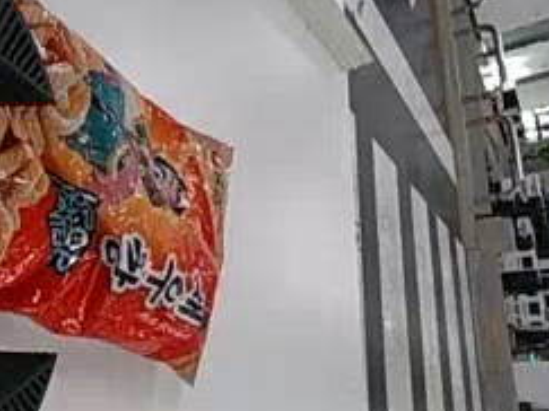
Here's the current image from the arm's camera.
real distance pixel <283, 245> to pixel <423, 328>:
3.74 m
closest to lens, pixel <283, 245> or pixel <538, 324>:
pixel <283, 245>
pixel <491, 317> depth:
6.74 m
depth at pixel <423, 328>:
3.93 m
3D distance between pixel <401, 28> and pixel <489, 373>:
4.19 m
